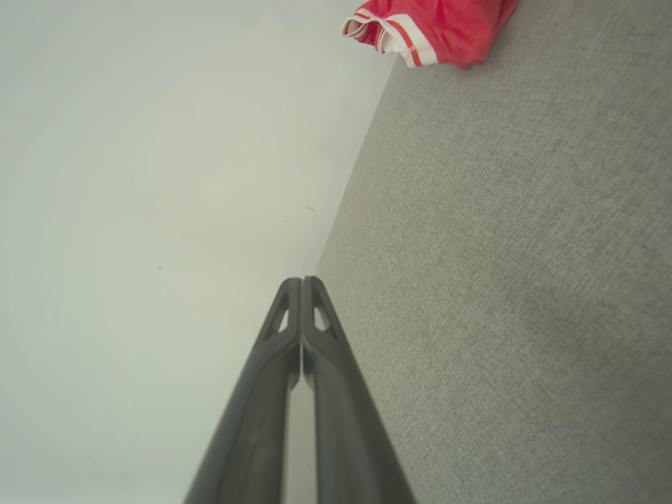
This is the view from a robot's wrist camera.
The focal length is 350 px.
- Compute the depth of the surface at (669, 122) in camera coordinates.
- about 13.1cm
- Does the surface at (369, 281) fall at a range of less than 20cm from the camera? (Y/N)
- N
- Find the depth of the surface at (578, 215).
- about 15.4cm
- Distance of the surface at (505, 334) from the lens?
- about 17.0cm
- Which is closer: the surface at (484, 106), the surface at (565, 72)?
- the surface at (565, 72)
